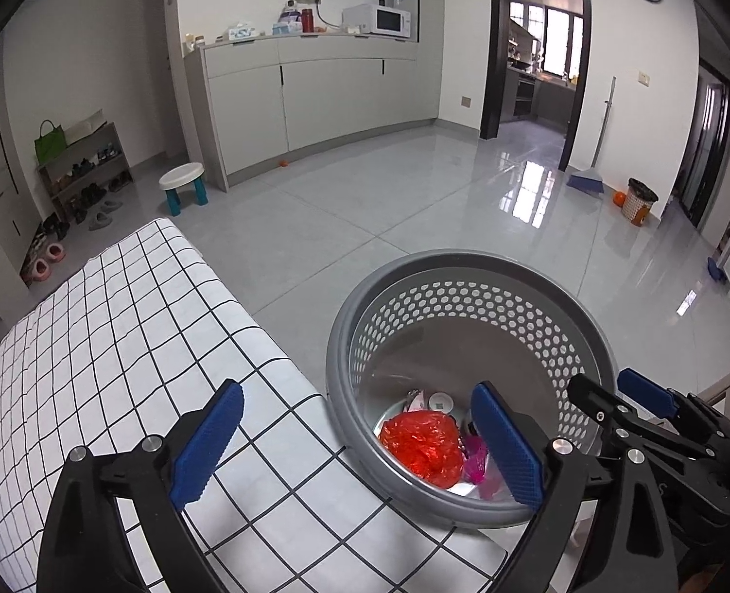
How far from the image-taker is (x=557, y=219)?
128.0 cm

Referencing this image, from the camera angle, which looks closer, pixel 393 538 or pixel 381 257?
pixel 393 538

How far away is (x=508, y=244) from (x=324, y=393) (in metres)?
0.913

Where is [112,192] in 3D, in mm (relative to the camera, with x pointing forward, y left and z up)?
(1722, 2113, 893)

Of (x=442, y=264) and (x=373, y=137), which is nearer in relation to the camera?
(x=442, y=264)

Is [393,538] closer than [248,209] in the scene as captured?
Yes

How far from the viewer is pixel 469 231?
115.6cm

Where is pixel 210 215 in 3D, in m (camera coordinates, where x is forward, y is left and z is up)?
(1.277, 0.750, 0.400)

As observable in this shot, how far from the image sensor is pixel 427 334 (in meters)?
0.367

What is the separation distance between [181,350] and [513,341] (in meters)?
0.368

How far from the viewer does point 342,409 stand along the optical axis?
0.592 feet

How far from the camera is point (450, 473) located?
28.9 cm

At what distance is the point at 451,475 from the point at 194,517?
0.895 feet

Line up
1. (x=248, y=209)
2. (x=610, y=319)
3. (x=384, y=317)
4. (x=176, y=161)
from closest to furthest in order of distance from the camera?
(x=384, y=317) → (x=610, y=319) → (x=248, y=209) → (x=176, y=161)

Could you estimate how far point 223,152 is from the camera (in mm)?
1293

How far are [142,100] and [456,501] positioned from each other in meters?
3.084

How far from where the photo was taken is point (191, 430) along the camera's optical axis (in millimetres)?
66

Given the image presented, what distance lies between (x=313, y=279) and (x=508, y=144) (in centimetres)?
229.3

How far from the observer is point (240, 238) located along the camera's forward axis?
1.128 meters

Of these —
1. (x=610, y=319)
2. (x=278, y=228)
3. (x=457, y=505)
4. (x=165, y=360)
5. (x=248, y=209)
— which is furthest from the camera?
(x=248, y=209)

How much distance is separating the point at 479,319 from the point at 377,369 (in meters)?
0.140

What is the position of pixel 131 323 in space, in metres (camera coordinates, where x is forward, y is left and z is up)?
(0.256, 0.258, -0.029)

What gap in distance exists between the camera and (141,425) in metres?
0.180
